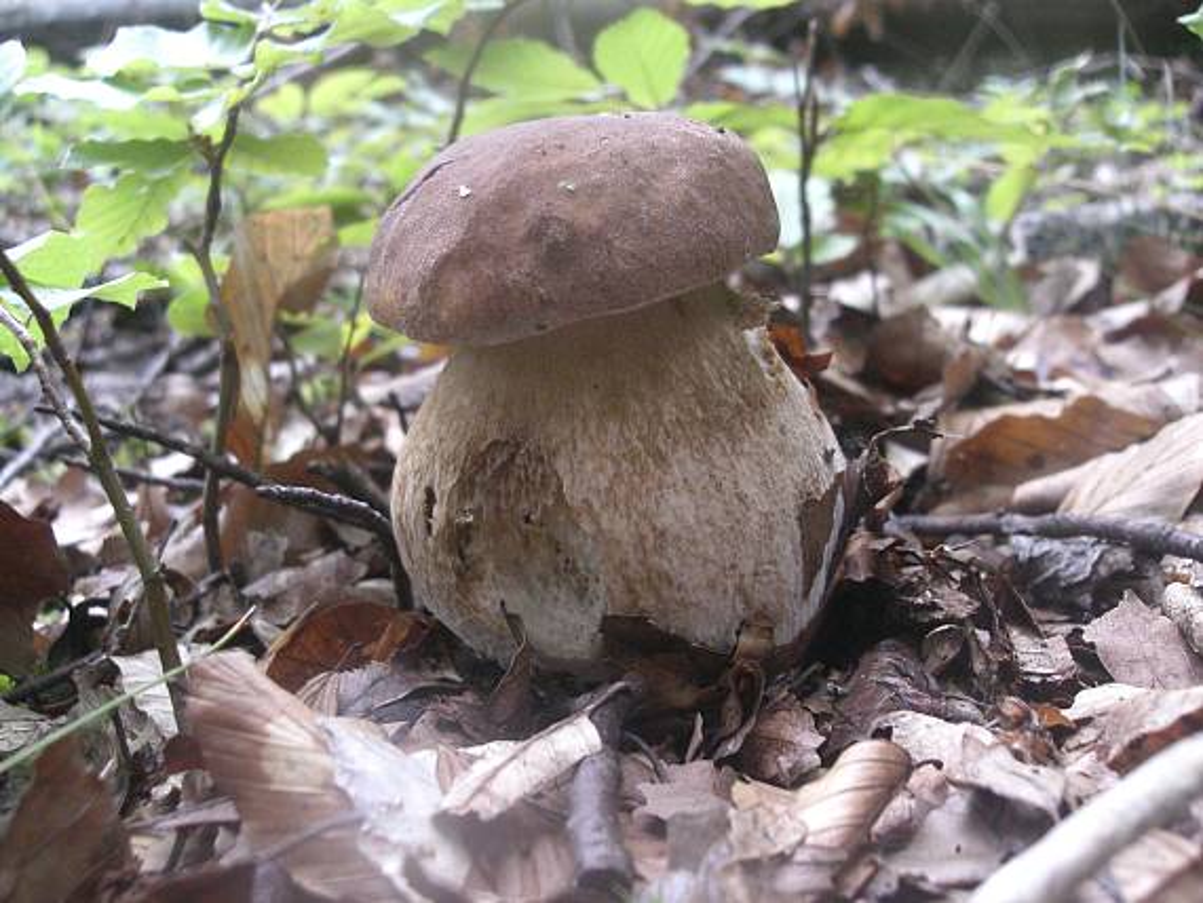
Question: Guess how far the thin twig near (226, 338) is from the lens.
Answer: approximately 396 mm

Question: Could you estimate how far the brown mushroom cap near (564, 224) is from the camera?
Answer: approximately 309 mm

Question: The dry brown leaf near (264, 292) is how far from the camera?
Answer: approximately 434 mm

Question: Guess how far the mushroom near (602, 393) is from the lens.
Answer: approximately 337 mm

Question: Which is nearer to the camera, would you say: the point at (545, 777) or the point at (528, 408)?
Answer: the point at (545, 777)

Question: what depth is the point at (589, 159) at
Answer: approximately 316 mm

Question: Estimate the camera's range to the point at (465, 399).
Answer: approximately 347 mm

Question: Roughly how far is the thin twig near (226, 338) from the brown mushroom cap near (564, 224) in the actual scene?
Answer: approximately 125 mm

